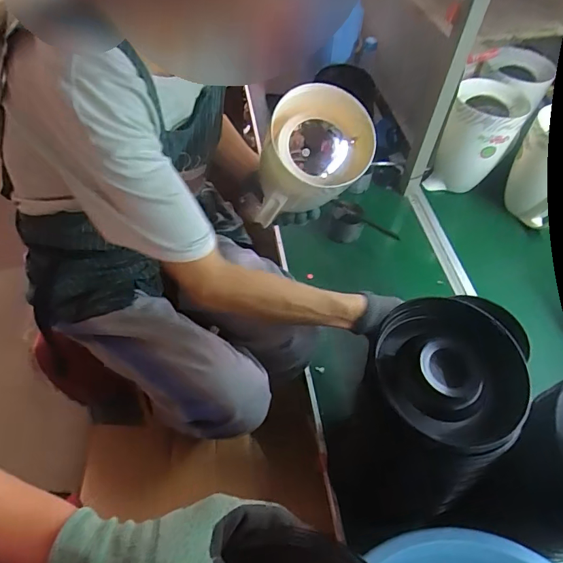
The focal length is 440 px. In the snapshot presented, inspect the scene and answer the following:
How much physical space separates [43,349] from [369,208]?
77.1cm

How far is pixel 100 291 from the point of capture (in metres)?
0.73

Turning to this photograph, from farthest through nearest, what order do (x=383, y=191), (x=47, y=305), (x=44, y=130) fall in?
1. (x=383, y=191)
2. (x=47, y=305)
3. (x=44, y=130)

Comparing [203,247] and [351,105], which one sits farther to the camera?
[351,105]

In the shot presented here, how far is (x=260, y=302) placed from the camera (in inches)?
22.67

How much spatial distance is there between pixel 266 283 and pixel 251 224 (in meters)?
1.47

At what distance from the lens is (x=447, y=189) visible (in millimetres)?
1086

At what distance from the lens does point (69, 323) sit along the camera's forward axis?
2.391 ft

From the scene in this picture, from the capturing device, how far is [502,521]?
1.669 ft

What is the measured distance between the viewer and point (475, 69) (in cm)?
101.3

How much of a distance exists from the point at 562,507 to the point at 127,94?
637mm

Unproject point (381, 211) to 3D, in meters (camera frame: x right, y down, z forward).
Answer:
(0.243, -0.170, 1.084)

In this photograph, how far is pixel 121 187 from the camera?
1.621 ft

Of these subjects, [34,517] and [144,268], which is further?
[144,268]

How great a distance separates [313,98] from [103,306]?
1.513ft

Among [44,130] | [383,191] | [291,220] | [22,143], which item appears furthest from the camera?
[383,191]

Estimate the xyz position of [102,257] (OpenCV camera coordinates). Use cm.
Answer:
(-30.6, -4.1, 76.1)

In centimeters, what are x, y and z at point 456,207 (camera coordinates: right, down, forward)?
(43.6, -18.4, 110.6)

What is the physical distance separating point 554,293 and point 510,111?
0.43 metres

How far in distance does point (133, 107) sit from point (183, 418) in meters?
0.41

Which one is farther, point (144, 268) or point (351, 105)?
point (144, 268)

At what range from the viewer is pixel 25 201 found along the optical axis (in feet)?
2.15

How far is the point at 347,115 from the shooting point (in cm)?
68.6
